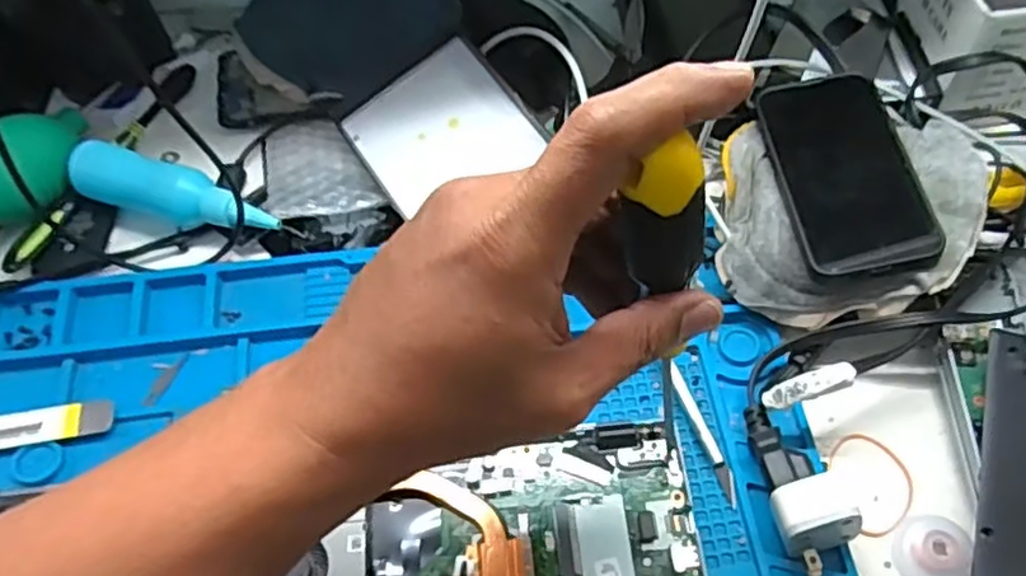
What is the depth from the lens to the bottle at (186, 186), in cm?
45.9
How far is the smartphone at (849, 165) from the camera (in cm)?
44.7
